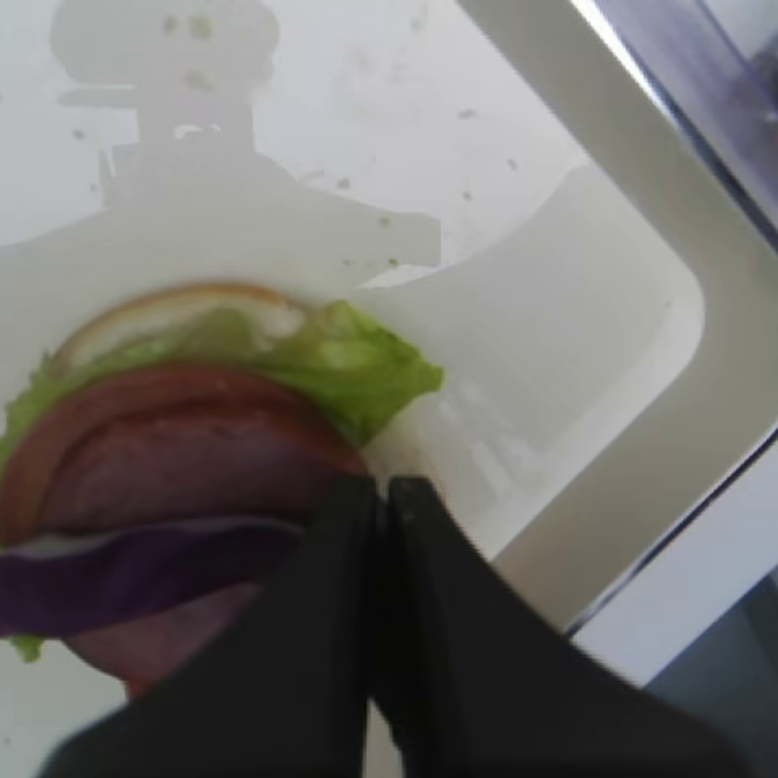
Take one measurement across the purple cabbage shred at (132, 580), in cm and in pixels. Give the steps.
True span ≈ 1.4 cm
Opposite edges: (120, 530), (141, 617)
Span in pixels = sqrt((141 - 120)^2 + (617 - 530)^2) = 89 px
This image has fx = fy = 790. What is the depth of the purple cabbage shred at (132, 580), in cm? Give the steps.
Depth = focal length * true span / span in pixels = 790 * 1.4 / 89 = 12.4 cm
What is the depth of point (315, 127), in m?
0.150
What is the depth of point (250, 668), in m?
0.068
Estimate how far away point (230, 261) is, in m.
0.156
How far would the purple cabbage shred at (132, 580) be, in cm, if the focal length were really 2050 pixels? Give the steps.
Depth = focal length * true span / span in pixels = 2050 * 1.4 / 89 = 32.2 cm
